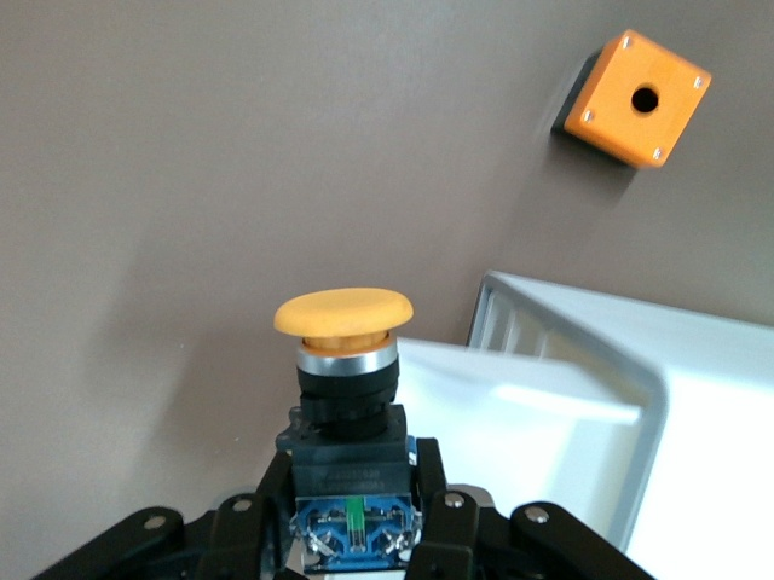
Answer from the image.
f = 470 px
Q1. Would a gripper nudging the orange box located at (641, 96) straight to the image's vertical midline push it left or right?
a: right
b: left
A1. b: left

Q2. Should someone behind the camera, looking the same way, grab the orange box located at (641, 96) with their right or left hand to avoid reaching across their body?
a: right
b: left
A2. a: right

